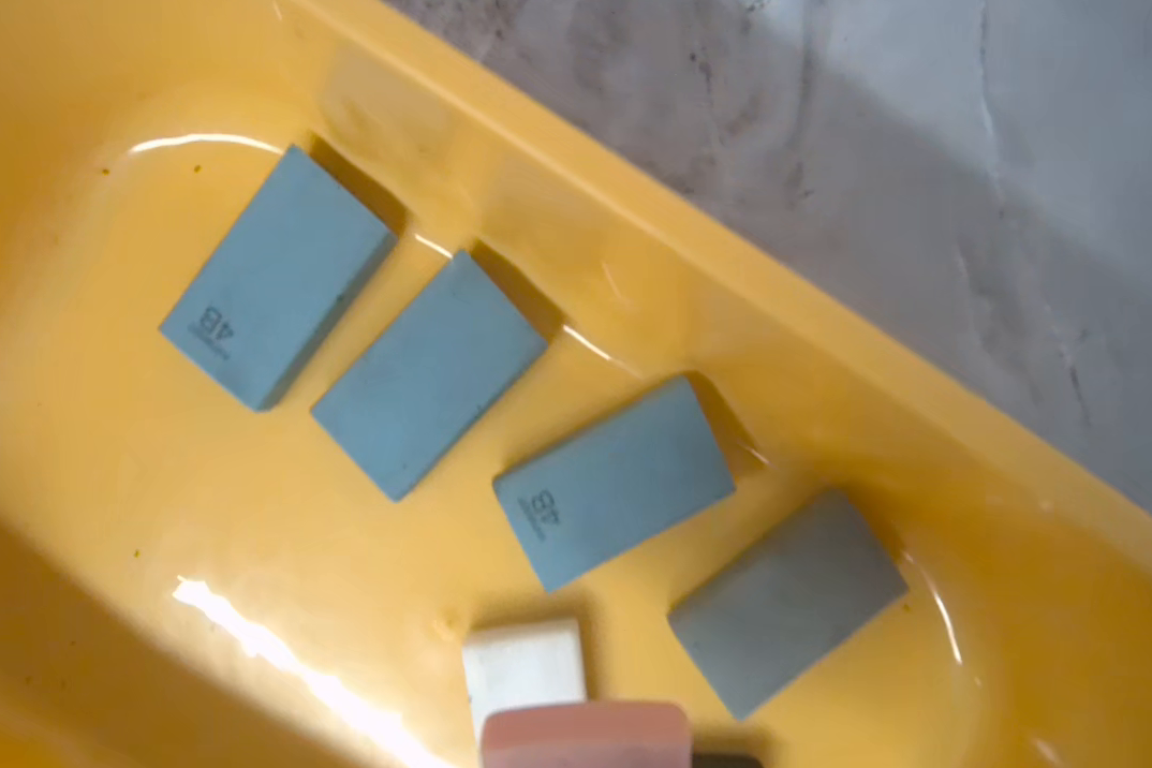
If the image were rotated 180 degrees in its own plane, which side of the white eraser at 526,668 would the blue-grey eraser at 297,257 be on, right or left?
right
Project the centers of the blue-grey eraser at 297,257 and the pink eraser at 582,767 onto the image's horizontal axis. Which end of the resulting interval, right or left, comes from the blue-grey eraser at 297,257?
left
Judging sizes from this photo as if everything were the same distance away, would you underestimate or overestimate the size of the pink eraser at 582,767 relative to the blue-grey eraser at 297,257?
overestimate
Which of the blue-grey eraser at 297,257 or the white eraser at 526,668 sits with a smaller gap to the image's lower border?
the white eraser
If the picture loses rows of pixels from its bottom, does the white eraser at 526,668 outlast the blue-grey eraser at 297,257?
no
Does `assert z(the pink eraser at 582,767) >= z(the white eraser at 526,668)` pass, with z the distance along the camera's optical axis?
no
